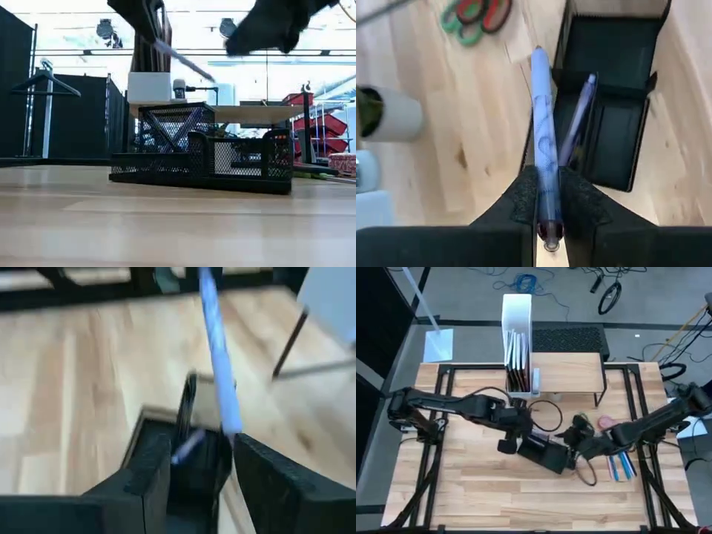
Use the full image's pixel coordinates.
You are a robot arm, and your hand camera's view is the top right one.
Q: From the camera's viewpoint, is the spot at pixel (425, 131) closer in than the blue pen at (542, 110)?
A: No
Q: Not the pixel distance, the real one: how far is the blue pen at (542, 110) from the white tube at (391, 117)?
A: 26.9 centimetres
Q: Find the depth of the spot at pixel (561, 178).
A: 9.4 centimetres
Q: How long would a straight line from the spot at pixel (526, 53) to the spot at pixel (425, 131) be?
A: 19.1 centimetres
